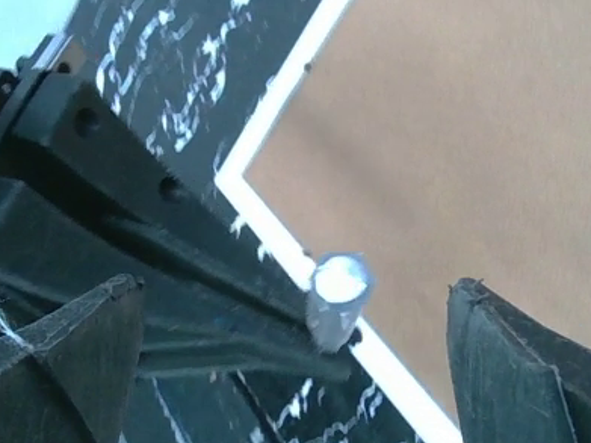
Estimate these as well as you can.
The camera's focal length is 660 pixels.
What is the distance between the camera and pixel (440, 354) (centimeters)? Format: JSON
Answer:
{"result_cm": 33.6}
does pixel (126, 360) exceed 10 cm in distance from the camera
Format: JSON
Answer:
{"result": true}
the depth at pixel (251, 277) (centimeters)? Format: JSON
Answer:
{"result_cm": 20.2}
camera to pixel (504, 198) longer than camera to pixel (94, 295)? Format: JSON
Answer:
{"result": true}
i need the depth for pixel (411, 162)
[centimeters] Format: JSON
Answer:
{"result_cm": 36.7}
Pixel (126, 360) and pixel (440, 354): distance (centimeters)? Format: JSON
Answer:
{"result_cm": 23.0}
